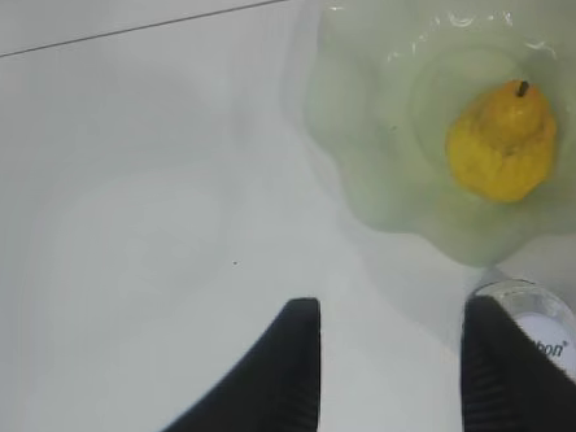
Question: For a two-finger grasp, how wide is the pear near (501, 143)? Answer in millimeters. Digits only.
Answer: 75

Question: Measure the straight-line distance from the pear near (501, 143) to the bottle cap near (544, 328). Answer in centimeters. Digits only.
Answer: 14.8

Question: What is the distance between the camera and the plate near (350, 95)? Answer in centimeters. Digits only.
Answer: 42.7

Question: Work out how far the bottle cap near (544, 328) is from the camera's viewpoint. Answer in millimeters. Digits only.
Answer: 242

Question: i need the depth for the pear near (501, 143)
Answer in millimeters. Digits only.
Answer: 368

